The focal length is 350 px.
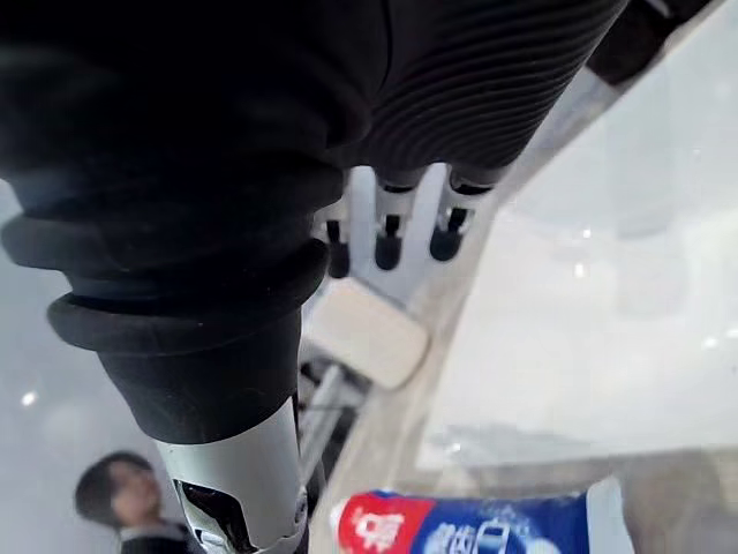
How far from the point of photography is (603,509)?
0.113 m

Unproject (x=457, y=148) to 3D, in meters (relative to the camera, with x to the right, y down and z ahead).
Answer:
(0.022, -0.032, 0.080)

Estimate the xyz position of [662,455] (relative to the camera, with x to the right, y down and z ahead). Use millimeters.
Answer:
(108, 59, 124)

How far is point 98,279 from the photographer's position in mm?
50

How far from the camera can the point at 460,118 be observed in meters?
0.071

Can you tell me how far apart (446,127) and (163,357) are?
69mm

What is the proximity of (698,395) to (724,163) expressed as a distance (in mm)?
181

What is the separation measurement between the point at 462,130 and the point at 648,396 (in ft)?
0.867

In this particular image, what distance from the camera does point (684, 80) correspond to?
250mm

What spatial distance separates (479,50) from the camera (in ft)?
0.181

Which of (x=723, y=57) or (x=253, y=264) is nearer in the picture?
(x=253, y=264)

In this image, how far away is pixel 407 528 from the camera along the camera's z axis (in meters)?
0.194

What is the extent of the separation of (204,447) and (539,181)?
15.23 inches

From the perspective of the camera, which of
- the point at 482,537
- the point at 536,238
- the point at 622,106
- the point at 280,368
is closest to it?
the point at 280,368

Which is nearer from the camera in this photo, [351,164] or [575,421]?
[351,164]

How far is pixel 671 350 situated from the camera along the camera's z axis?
10.02 inches

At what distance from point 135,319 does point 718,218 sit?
39.9 cm

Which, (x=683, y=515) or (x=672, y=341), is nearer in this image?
(x=683, y=515)

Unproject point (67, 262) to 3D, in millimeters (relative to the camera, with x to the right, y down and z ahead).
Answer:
(-41, -4, 48)

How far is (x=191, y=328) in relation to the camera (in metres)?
0.052

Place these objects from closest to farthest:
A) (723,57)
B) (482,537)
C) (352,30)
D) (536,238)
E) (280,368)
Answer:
1. (352,30)
2. (280,368)
3. (482,537)
4. (723,57)
5. (536,238)

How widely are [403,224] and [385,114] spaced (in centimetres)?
7.3

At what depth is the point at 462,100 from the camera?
0.216ft
